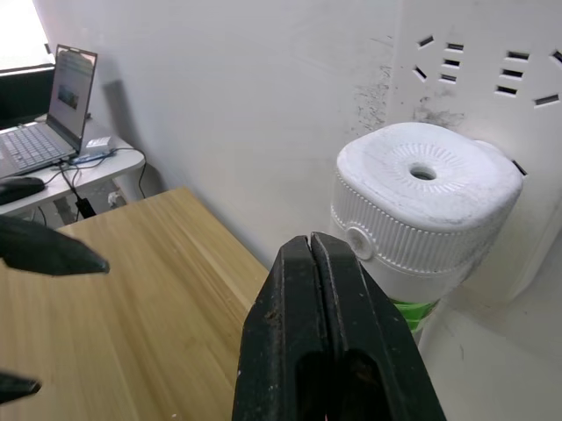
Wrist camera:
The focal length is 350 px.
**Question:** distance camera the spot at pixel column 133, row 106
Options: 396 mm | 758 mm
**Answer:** 758 mm

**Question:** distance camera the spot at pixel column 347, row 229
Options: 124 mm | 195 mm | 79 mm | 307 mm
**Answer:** 124 mm

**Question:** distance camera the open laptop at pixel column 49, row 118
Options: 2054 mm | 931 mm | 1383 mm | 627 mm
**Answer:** 931 mm

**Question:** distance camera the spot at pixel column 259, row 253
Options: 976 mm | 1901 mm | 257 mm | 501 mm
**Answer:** 501 mm

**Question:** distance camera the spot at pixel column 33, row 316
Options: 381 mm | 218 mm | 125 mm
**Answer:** 381 mm

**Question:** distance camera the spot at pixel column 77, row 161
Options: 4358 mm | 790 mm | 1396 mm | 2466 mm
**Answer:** 790 mm

